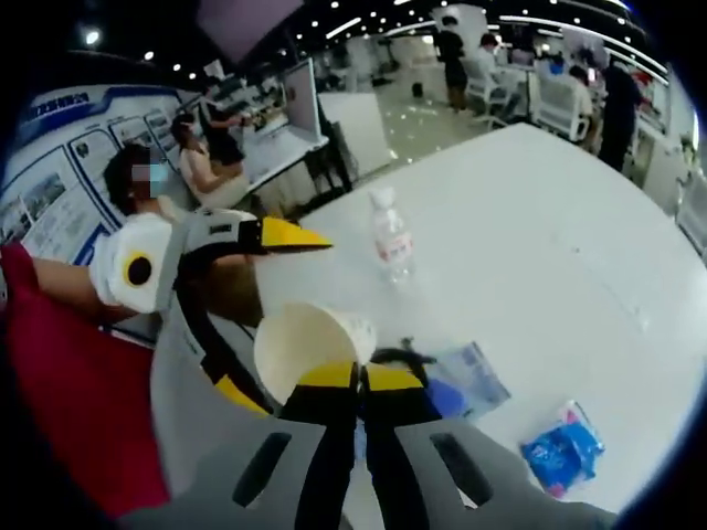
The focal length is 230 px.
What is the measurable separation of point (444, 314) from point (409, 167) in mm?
473

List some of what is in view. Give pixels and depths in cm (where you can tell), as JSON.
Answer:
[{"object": "water bottle", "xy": [392, 237]}, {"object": "bright blue crinkled packet", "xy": [563, 449]}, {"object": "white table", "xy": [552, 265], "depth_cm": 32.3}]

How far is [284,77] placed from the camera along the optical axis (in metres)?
0.643

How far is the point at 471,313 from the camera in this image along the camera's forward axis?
1.080 feet

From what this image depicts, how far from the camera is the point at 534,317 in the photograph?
28.5cm

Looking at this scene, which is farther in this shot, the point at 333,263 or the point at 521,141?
the point at 521,141

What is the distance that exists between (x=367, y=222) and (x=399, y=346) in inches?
11.74

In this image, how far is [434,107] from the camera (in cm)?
325.6

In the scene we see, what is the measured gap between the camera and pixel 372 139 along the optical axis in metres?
1.923

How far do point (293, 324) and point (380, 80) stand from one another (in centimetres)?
555.8

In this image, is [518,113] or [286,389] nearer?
[286,389]

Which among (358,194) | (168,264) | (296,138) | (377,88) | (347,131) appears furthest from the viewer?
(377,88)

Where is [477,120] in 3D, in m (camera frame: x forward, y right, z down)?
(2.547, 1.674, -1.954)

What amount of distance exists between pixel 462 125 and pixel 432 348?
3.264 metres

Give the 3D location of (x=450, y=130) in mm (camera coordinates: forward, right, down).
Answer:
(2514, 1180, -1663)

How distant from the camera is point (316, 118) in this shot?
533mm

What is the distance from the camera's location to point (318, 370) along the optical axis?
0.344 feet

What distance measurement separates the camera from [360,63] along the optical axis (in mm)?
3635
